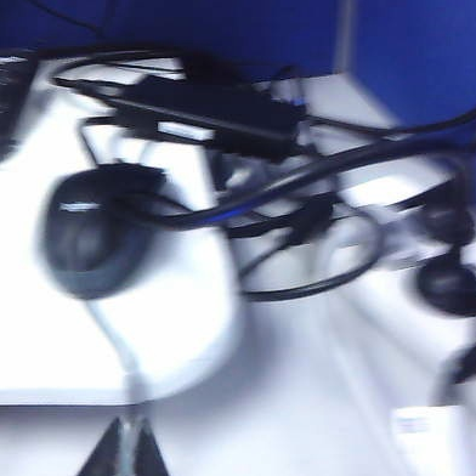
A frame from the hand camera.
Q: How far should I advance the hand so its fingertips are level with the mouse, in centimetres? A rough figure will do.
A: 14
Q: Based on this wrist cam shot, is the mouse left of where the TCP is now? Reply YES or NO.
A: YES
